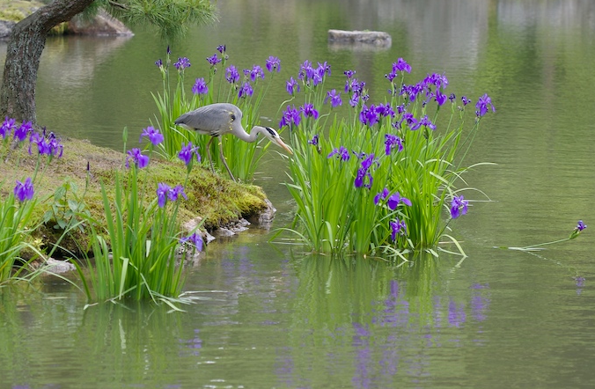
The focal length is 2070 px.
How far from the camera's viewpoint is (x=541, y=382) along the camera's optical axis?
927cm

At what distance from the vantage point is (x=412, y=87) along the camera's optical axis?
1497 cm

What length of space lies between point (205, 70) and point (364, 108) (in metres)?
19.3

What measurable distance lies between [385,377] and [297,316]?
6.45 ft

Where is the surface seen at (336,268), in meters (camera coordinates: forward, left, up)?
(13.24, -0.25, -0.48)

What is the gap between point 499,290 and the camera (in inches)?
483

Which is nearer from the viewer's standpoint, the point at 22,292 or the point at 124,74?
the point at 22,292

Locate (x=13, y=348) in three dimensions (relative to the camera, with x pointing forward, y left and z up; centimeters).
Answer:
(975, 134, -73)

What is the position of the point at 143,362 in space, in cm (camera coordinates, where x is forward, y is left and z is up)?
(952, 71, -77)

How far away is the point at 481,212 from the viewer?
1658 cm

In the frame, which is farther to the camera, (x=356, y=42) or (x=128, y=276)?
(x=356, y=42)

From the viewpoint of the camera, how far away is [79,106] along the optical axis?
26.5m

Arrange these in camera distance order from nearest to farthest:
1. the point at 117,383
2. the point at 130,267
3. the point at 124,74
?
the point at 117,383
the point at 130,267
the point at 124,74

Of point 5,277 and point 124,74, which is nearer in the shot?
point 5,277

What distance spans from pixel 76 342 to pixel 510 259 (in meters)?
4.63

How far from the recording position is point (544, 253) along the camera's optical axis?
1414cm

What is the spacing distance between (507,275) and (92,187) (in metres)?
3.17

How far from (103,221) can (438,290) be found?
2.44m

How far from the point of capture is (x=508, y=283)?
1261cm

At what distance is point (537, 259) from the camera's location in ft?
45.4

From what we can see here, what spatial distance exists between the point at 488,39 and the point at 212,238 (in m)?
34.6

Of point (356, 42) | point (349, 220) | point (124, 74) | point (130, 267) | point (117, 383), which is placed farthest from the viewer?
point (356, 42)

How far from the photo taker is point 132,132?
75.7 feet
